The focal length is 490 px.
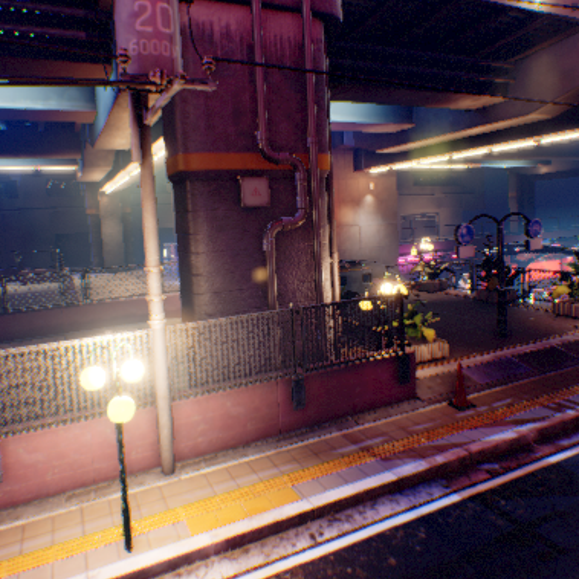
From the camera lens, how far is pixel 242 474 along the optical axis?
25.0 ft

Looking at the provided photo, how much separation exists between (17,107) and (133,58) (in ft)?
41.8

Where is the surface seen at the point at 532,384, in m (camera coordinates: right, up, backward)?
(5.17, -1.96, -10.51)

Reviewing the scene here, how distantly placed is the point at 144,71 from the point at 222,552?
5908mm

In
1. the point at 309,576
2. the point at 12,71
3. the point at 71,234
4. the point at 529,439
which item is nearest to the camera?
the point at 309,576

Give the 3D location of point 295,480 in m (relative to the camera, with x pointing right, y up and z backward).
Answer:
(0.10, -2.73, -7.36)

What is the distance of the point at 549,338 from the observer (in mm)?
13177

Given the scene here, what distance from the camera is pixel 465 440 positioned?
324 inches

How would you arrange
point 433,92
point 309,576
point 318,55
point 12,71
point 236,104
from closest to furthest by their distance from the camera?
point 309,576
point 236,104
point 318,55
point 12,71
point 433,92

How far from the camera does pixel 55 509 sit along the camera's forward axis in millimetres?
7032

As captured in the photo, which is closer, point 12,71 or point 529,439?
point 529,439

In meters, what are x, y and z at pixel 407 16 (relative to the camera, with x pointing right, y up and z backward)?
(3.49, 8.14, -13.77)

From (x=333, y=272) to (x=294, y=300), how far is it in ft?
4.55

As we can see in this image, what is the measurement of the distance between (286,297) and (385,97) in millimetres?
10097

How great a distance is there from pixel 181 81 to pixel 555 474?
295 inches

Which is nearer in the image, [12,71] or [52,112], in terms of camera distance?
[12,71]

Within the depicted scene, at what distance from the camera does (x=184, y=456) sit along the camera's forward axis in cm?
809

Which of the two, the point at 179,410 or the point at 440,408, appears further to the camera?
the point at 440,408

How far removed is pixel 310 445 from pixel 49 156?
82.6 feet

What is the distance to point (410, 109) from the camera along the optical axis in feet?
73.7

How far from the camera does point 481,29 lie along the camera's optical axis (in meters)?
15.0

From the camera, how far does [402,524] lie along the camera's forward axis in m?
6.57

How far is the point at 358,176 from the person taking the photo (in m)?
30.5
